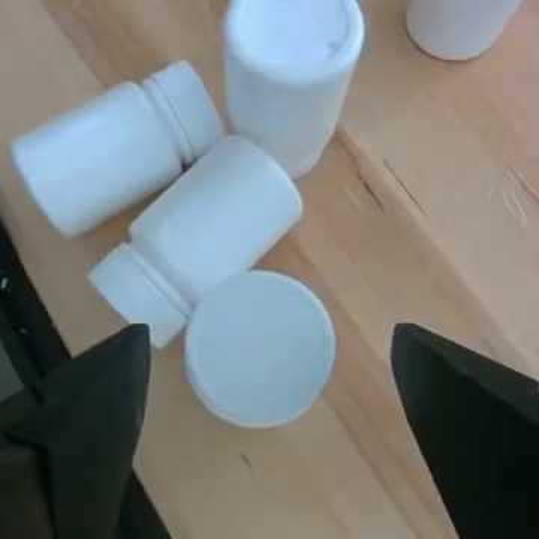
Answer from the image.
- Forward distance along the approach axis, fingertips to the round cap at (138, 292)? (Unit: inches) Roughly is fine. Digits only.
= 2
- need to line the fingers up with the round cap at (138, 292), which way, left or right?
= left
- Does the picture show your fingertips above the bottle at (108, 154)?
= No.
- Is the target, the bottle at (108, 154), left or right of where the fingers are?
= left
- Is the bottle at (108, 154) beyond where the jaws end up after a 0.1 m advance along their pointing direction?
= No.
